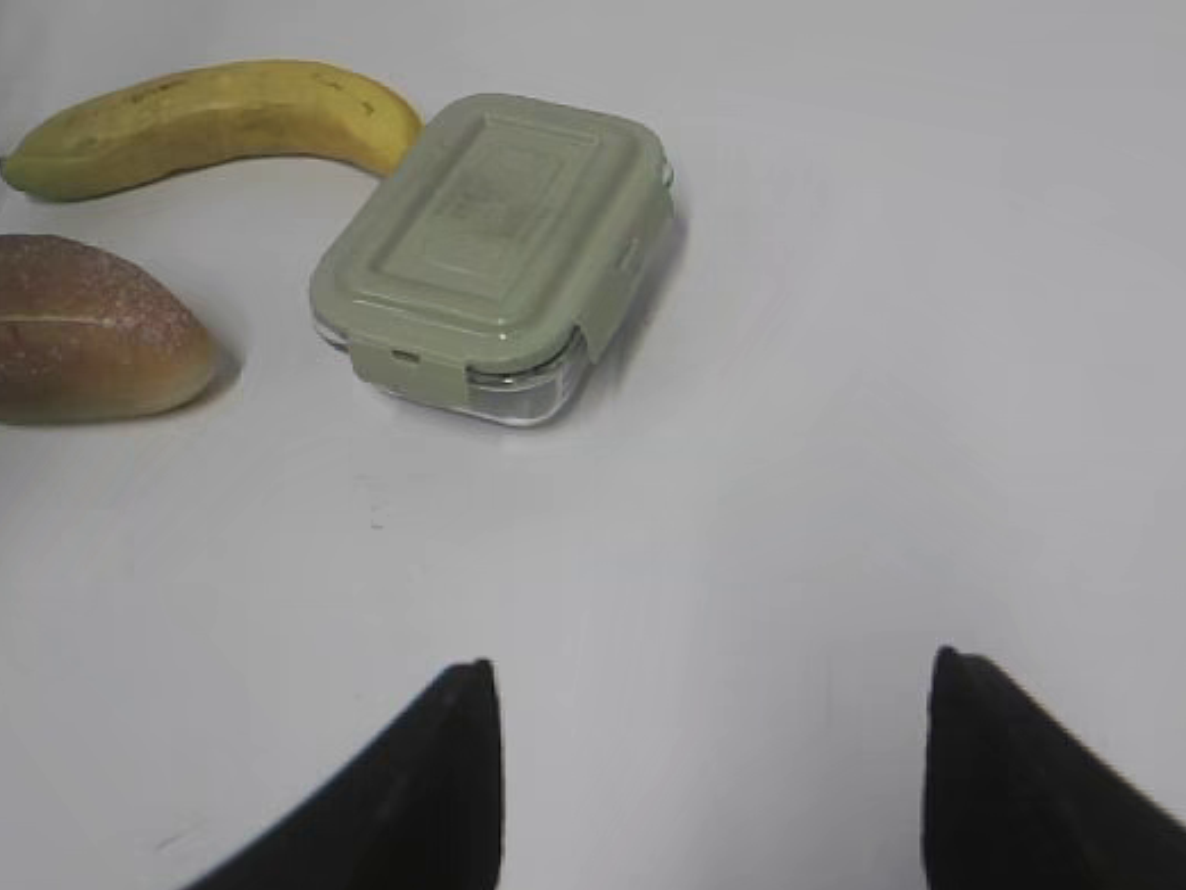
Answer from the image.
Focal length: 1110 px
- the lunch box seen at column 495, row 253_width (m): 0.11
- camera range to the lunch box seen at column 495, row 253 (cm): 40
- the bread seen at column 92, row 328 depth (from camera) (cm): 40
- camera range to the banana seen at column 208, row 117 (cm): 50
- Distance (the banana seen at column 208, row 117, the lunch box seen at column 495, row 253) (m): 0.19
